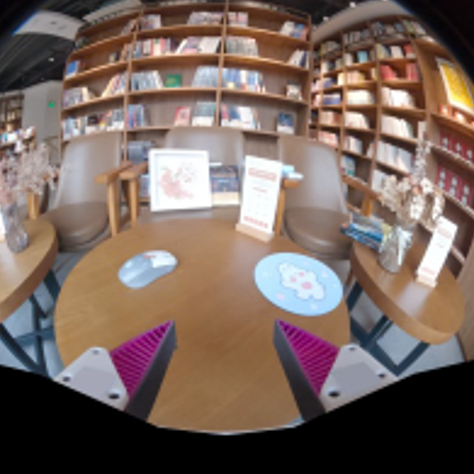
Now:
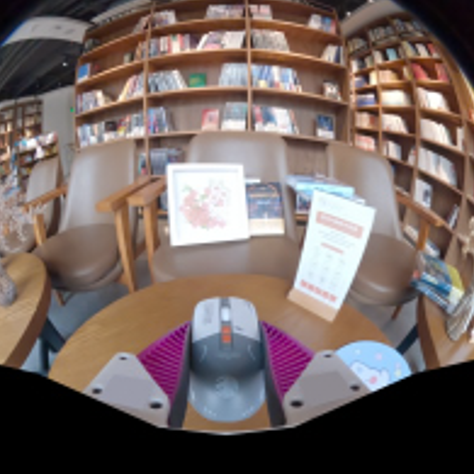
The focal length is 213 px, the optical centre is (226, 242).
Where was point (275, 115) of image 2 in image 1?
[240, 113]
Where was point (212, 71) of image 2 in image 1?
[187, 73]
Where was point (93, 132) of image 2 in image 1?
[76, 125]
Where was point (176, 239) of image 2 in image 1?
[155, 206]
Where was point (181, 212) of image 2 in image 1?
[159, 186]
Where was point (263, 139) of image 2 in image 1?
[226, 132]
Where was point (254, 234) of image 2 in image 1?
[215, 204]
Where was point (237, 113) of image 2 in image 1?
[206, 110]
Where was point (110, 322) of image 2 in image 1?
[114, 244]
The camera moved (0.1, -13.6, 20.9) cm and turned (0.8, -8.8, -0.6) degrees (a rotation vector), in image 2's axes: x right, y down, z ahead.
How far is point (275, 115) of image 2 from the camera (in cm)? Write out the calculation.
Same point in image 1: (240, 113)
Lens distortion: too large to triangulate
Estimated depth ≈ 145.1 cm
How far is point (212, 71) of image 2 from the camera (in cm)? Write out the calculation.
Same point in image 1: (187, 73)
Lens distortion: too large to triangulate
Estimated depth ≈ 147.1 cm
